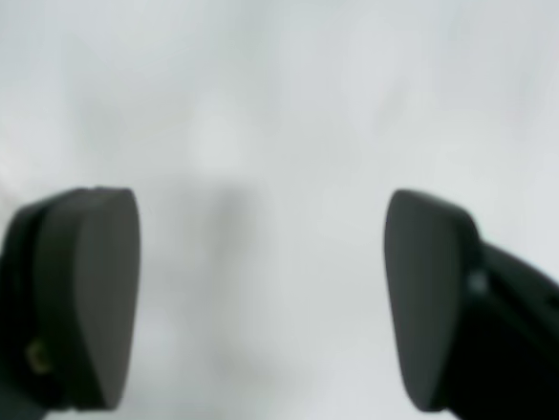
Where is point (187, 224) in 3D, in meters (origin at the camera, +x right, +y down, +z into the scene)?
(-0.029, 0.005, 0.162)

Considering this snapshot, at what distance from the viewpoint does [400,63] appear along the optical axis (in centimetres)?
16.2

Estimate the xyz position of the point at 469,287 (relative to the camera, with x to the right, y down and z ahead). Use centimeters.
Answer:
(2.8, 1.2, 7.8)

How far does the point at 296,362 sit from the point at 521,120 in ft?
0.342

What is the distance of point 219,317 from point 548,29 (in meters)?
0.133

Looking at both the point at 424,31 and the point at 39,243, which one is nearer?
the point at 39,243

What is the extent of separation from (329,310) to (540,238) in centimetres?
7.2

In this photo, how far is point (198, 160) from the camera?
0.160 metres

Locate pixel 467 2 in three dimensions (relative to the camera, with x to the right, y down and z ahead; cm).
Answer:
(5.5, -6.0, 16.2)

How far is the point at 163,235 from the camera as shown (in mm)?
162

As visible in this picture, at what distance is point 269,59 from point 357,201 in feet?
0.165

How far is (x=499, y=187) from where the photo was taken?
0.170 metres

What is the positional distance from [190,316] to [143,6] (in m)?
0.094

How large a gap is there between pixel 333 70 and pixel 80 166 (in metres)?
0.081

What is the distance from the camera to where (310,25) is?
0.520 feet

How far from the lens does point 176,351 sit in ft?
0.546

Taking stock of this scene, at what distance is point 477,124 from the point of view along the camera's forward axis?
167 mm

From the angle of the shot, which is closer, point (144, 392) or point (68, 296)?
point (68, 296)

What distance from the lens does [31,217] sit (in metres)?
0.083

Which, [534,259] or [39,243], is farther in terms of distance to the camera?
[534,259]

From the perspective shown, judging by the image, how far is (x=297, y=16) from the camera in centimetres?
15.8
